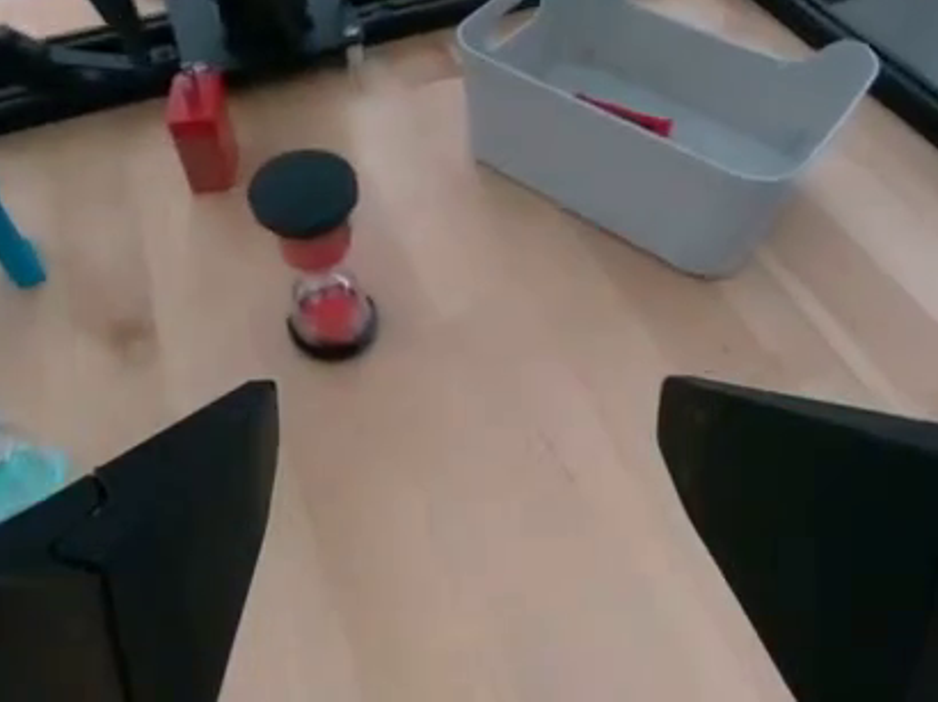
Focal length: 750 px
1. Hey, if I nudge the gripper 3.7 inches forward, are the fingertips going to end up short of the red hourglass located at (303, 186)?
yes
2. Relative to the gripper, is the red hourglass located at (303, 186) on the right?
no
